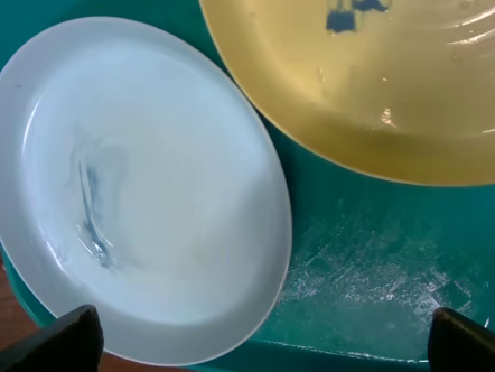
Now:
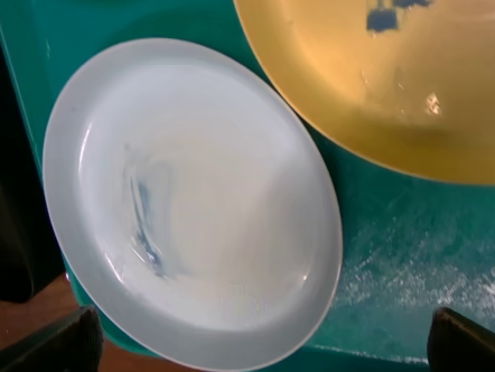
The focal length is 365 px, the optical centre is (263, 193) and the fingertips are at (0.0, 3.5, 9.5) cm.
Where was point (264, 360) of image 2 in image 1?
[211, 353]
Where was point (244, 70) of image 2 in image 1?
[204, 58]
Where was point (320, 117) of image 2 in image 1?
[278, 112]
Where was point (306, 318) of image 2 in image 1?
[254, 312]
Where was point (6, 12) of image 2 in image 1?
out of view
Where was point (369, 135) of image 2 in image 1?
[324, 133]
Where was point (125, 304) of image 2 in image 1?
[67, 295]
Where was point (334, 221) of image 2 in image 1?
[285, 218]
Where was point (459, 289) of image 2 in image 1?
[400, 286]
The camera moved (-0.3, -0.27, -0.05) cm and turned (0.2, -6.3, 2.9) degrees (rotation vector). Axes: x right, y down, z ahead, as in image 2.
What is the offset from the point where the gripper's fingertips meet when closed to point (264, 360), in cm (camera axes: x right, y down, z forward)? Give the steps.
In image 1: (211, 353)
Lens distortion: small
Corrected for the turn = (211, 353) rotated by (-0.2, 6.3, -2.9) degrees = (260, 355)
Parallax in y = 355 − 360 = -5 px, too small to triangulate
Depth ≈ 19.9 cm
Right of the camera = (x − centre x) × depth ÷ focal length = (264 − 263) × 19.9 ÷ 365 = 0.1 cm
Down from the camera = (y − centre y) × depth ÷ focal length = (360 − 193) × 19.9 ÷ 365 = 9.1 cm
Offset = (right, down, depth) − fingertips = (0.1, 9.1, 19.9) − (0.0, 3.5, 9.5) = (0.1, 5.6, 10.4) cm
Between the fingers? no
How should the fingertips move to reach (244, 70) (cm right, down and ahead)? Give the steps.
In image 1: (204, 58)
Lens distortion: small
Corrected for the turn = (204, 58) rotated by (-0.2, 6.3, -2.9) degrees = (238, 63)
Parallax in y = 63 − 70 = -7 px, too small to triangulate
Depth ≈ 16.9 cm
Right of the camera = (x − centre x) × depth ÷ focal length = (244 − 263) × 16.9 ÷ 365 = -0.9 cm
Down from the camera = (y − centre y) × depth ÷ focal length = (70 − 193) × 16.9 ÷ 365 = -5.7 cm
Offset = (right, down, depth) − fingertips = (-0.9, -5.7, 16.9) − (0.0, 3.5, 9.5) = (-0.9, -9.2, 7.4) cm
Between the fingers? no
